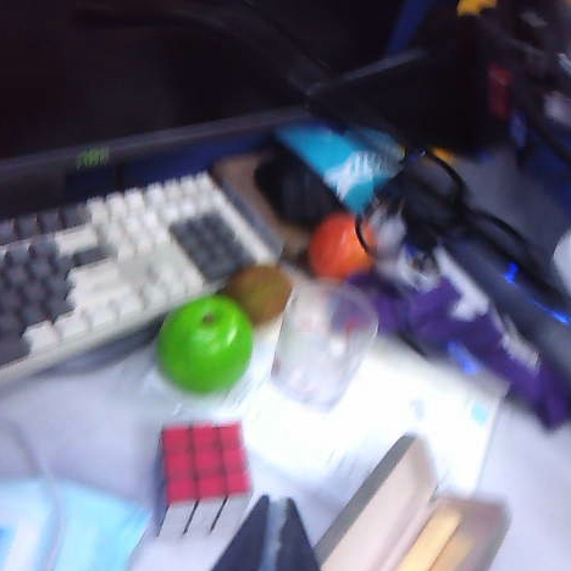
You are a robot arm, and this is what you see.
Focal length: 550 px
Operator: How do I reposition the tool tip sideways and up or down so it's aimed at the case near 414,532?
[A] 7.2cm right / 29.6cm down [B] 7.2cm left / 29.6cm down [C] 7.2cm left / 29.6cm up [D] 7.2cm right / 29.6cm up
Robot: [A]
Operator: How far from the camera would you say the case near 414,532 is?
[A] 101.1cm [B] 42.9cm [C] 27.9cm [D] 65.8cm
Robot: [B]
